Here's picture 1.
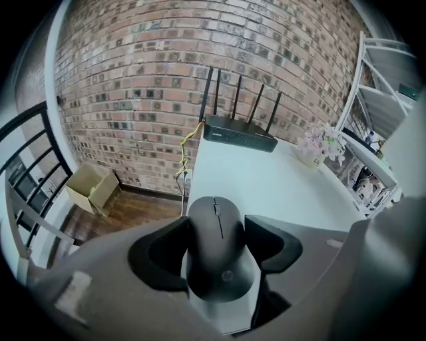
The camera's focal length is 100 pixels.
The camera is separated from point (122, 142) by fifty-two centimetres.
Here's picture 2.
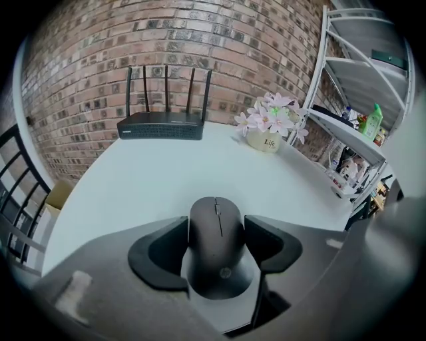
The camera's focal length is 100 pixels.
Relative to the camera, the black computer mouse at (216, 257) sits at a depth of eight centimetres.
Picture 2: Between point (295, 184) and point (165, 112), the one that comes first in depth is point (295, 184).
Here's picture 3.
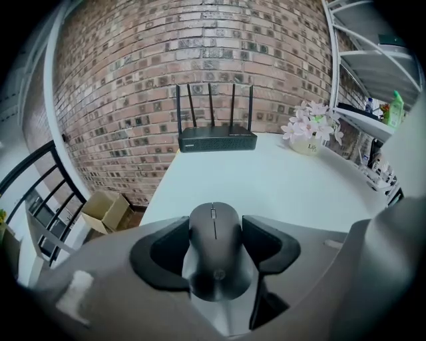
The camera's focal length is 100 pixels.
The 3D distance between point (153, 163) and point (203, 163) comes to fifty-two centimetres.
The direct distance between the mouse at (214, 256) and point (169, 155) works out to fifty-nine centimetres.
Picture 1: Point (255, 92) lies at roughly thirty-nine centimetres from the camera.
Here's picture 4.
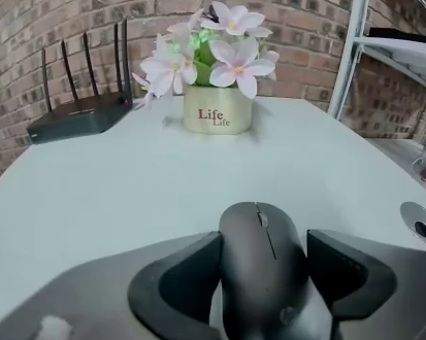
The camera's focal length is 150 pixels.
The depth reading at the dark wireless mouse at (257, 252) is ten centimetres.
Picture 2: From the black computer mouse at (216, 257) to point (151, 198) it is ten centimetres.
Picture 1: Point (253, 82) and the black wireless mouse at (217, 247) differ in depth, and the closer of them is the black wireless mouse at (217, 247).
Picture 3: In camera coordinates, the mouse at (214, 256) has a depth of eight centimetres.
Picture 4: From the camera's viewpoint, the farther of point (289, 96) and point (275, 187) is point (289, 96).
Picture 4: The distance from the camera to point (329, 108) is forty-three centimetres.
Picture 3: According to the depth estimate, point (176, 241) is eight centimetres from the camera.
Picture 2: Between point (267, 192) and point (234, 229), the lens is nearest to point (234, 229).
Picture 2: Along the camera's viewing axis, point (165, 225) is eight centimetres out.
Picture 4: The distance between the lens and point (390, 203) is eleven centimetres.
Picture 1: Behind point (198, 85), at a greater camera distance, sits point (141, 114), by six centimetres.
